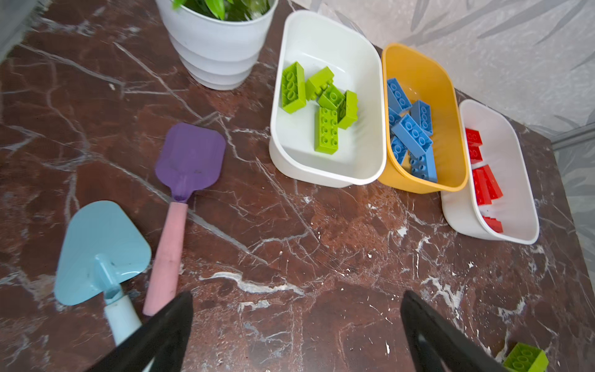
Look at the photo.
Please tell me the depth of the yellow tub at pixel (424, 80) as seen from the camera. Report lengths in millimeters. Approx. 420 millimeters
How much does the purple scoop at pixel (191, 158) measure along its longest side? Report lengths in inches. Approx. 3.8 inches
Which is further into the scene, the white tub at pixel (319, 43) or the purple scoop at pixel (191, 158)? The white tub
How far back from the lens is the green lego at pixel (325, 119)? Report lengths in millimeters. Approx. 324 millimeters
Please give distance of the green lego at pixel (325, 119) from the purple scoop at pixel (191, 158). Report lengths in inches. Approx. 7.8 inches
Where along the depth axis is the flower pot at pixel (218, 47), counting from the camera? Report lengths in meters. Approx. 0.220 meters
